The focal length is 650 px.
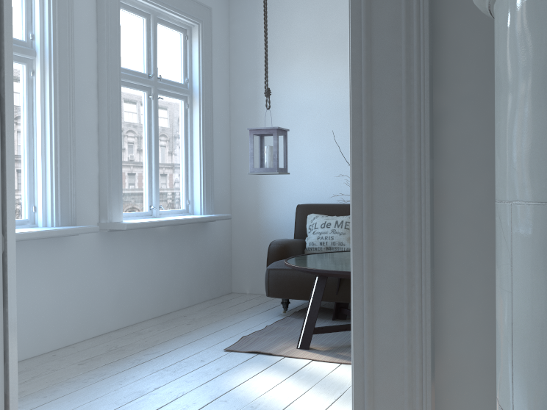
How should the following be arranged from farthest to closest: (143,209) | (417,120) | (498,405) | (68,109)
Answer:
(143,209), (68,109), (417,120), (498,405)

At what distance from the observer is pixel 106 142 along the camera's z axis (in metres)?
4.37

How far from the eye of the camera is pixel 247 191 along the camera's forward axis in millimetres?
6025

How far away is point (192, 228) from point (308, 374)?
2.34 metres

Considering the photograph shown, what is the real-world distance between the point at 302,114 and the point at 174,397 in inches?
129

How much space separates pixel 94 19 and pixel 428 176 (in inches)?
141

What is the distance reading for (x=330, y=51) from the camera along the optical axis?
18.6ft

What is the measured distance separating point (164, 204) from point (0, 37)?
3.07 meters

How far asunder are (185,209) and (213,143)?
63cm

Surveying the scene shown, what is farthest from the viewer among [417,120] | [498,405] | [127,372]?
[127,372]

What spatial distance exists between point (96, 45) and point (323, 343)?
2.45 meters

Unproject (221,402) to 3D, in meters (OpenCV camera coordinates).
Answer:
(-0.23, 0.90, 2.98)

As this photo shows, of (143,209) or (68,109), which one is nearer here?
(68,109)

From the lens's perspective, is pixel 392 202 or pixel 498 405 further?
pixel 392 202

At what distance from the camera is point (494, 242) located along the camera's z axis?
135 centimetres

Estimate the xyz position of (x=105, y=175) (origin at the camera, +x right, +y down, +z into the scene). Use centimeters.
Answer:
(-111, -19, 438)

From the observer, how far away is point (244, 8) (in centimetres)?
599

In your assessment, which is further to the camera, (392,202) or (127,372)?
(127,372)

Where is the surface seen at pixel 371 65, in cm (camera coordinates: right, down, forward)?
(21, -30, 139)

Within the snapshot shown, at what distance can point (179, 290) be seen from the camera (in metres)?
5.31

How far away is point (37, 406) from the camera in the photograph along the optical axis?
299 cm

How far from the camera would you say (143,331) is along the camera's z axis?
4.50 metres

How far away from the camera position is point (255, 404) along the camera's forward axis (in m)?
2.94
